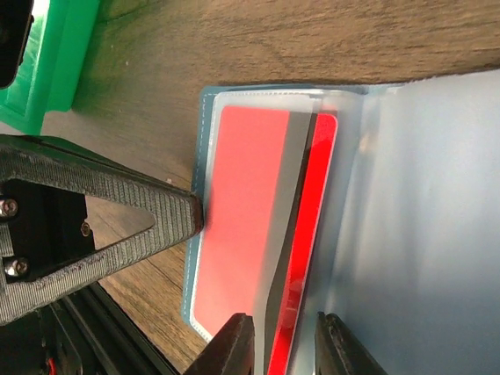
lateral correction for the green tray at pixel (x=44, y=87) ... Left: 6.8 inches.
the green tray at pixel (x=44, y=87) offset from the jaw tips along pointing direction ... 7.2 inches.
wrist-cam vertical offset from the gripper axis to the green tray at pixel (x=44, y=87) ... Up: 1.9 inches.
